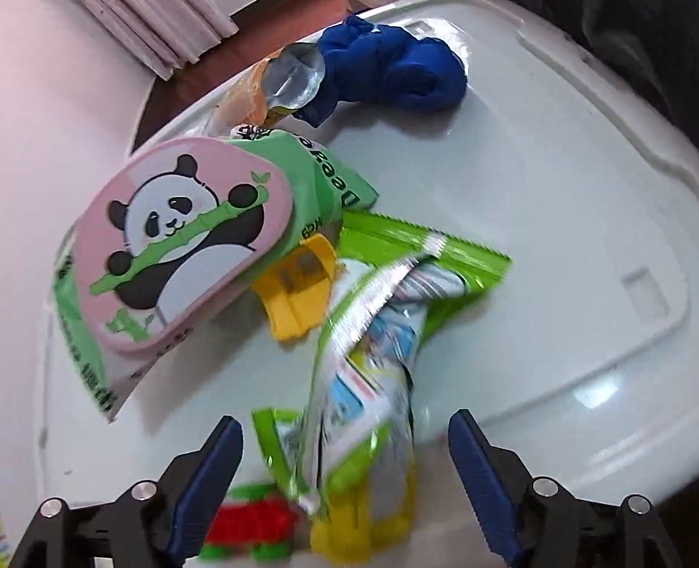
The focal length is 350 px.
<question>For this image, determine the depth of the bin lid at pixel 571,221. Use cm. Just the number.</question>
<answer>14.8</answer>
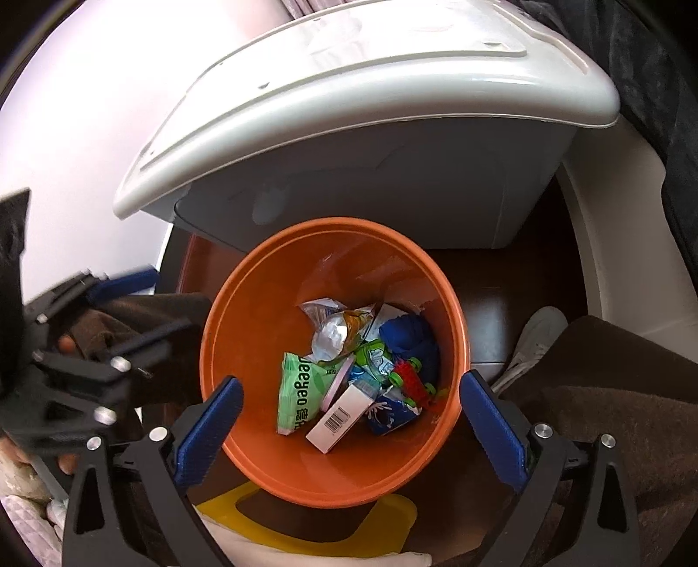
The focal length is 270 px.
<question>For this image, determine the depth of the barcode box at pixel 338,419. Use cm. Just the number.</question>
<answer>27.2</answer>
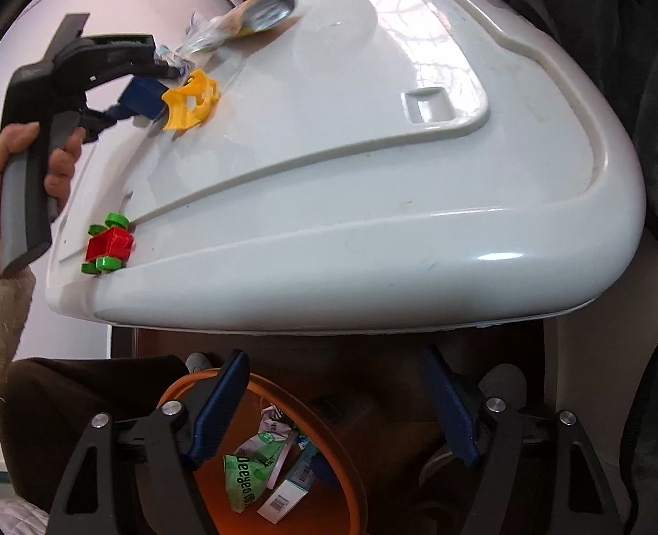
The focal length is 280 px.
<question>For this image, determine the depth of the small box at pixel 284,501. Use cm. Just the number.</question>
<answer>24.3</answer>
